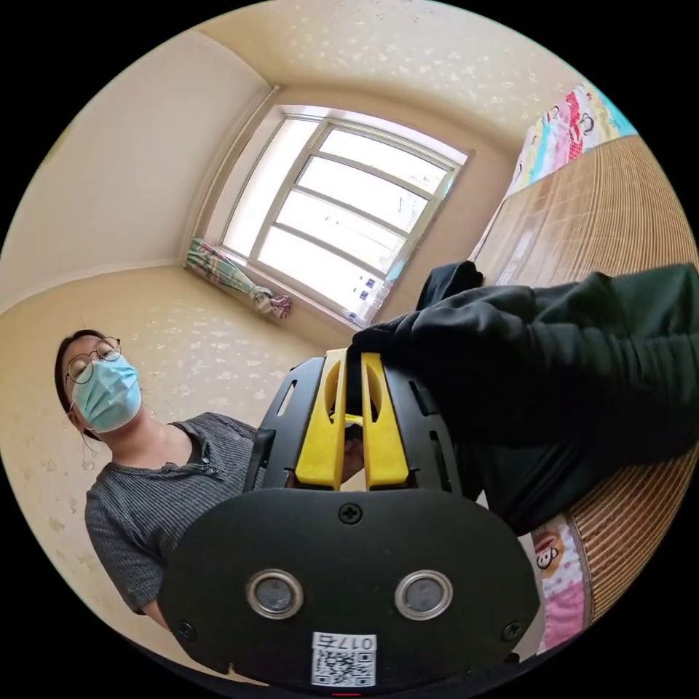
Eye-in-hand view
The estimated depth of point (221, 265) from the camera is 166.0 cm.
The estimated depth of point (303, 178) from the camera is 151.7 cm.
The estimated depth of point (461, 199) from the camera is 114.0 cm.
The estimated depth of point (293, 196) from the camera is 160.2 cm.
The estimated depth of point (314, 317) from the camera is 179.5 cm.
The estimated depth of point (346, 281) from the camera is 177.7 cm.
